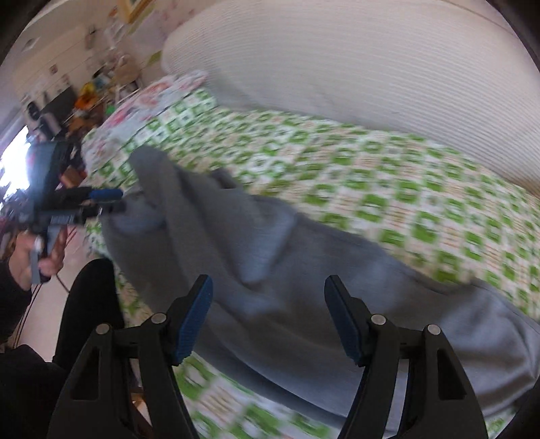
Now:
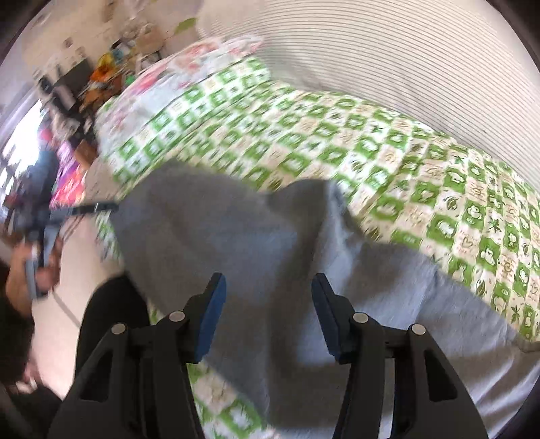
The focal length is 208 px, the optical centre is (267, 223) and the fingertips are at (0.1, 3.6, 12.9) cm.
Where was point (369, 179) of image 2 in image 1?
[267, 170]
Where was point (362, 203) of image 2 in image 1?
[258, 188]
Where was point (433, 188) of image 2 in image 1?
[319, 167]
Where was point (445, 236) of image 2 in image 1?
[319, 199]
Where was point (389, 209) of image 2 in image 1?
[277, 188]
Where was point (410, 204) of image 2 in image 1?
[295, 182]
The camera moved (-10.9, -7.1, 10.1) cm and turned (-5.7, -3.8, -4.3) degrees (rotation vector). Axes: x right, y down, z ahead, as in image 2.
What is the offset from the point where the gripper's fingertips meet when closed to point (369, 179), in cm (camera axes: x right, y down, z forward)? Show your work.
Same point in image 1: (267, 170)
Lens distortion: too large to triangulate
Depth by eye ≈ 26.1 cm
Right of the camera ≈ 14.2 cm
Down from the camera ≈ -6.2 cm
Offset = (right, down, depth) − fingertips = (14.2, -6.2, 26.1) − (0.1, 3.6, 12.9) = (14.1, -9.8, 13.2) cm
If I closed now, would that point be between the fingertips? no
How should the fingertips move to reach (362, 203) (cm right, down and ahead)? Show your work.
Same point in image 1: (258, 188)
Lens distortion: too large to triangulate
Depth by eye ≈ 24.8 cm
Right of the camera ≈ 12.3 cm
Down from the camera ≈ -2.6 cm
Offset = (right, down, depth) − fingertips = (12.3, -2.6, 24.8) − (0.1, 3.6, 12.9) = (12.2, -6.2, 11.9) cm
If I closed now, would that point be between the fingertips? no
